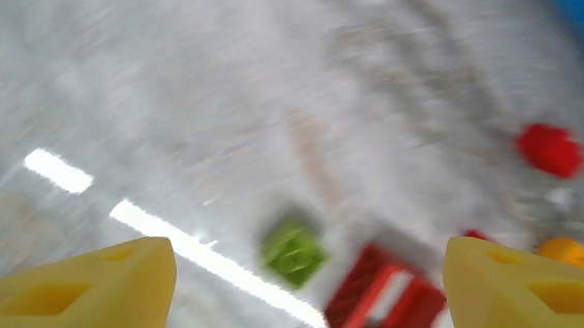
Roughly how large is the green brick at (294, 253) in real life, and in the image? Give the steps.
Actual span ~ 3.7 cm
Edge pixels: (270, 233), (316, 271)
Span in pixels = sqrt((316 - 270)**2 + (271 - 233)**2) = 60 px
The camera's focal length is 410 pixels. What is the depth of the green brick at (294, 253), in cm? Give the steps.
Distance = focal length * actual span / span in pixels = 410 * 3.7 / 60 = 25.3 cm
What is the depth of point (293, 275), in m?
0.254
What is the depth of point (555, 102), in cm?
30.3
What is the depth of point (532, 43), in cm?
29.0
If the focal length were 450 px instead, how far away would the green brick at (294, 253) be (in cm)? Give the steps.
Distance = focal length * actual span / span in pixels = 450 * 3.7 / 60 = 27.8 cm
